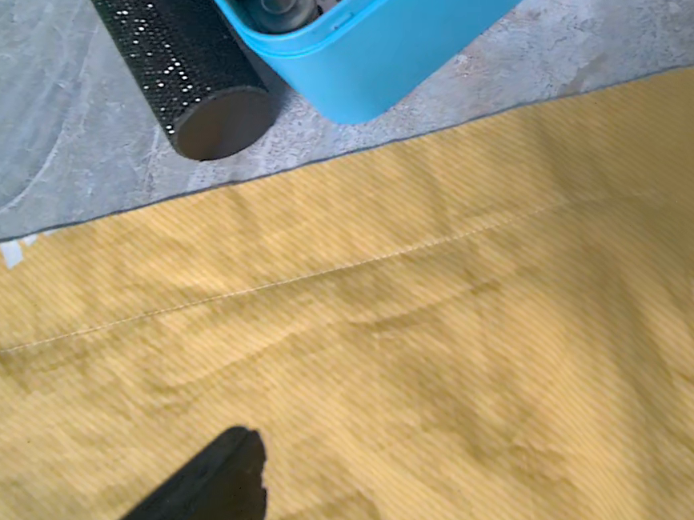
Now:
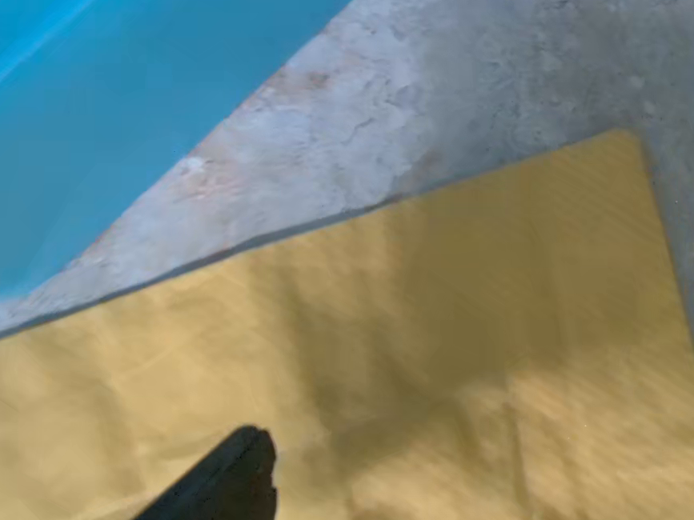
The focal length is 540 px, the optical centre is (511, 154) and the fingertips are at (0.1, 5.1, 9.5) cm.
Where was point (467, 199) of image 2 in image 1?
[647, 87]
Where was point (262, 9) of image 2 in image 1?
out of view
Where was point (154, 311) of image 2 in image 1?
[461, 137]
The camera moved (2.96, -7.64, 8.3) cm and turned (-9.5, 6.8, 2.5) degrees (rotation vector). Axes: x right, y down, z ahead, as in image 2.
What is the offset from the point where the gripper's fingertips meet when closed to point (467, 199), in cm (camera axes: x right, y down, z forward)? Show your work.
Match in image 1: (647, 87)
Lens distortion: small
Corrected for the turn = (647, 87) rotated by (9.5, -6.8, -2.5) degrees = (579, -9)
Disparity in y = -9 - 199 = -208 px
Pixels from centre = -9 - 154 = -163 px
Depth = (focal length * move down - pixels from centre * move ahead) / disparity = (540 * (-7.64) - (-163) * 8.3) / (-208) = (-4125.6 - (-1352.9)) / (-208) = -2772.7 / (-208) = 13.3 cm
Right of the camera = (x - centre x) * depth / focal length = (467 - 511) * 13.3 / 540 = -1.1 cm
Down from the camera = (y - centre y) * depth / focal length = (199 - 154) * 13.3 / 540 = 1.1 cm
Offset = (right, down, depth) - fingertips = (-1.1, 1.1, 13.3) - (0.1, 5.1, 9.5) = (-1.2, -4.0, 3.8) cm
Between the fingers? no
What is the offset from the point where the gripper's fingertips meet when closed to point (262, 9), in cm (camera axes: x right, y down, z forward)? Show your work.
Match in image 1: out of view, so can't triangulate
Estimated depth ≈ 11.5 cm
Right of the camera ≈ -5.3 cm
Down from the camera ≈ -2.9 cm
Offset = (right, down, depth) - fingertips = (-5.3, -2.9, 11.5) - (0.1, 5.1, 9.5) = (-5.4, -8.0, 2.0) cm
Between the fingers? no
